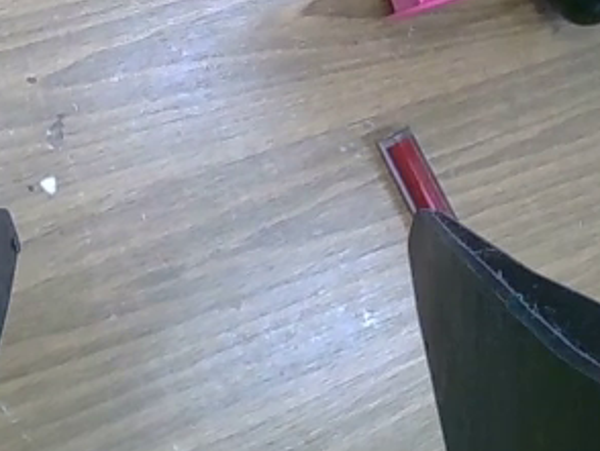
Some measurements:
the depth at the spot at pixel column 21, row 227? Measure in inches. Return JSON.
Answer:
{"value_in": 9.8}
How long would a straight line from the spot at pixel column 164, row 331 to the spot at pixel column 507, row 158 be? Measure in inches. Return JSON.
Answer:
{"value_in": 6.0}
Depth to the spot at pixel column 139, row 384, please. Measure in inches. Return JSON.
Answer:
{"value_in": 10.3}
i need the depth for the spot at pixel column 98, row 235
Measure in inches. Return JSON.
Answer:
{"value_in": 10.2}
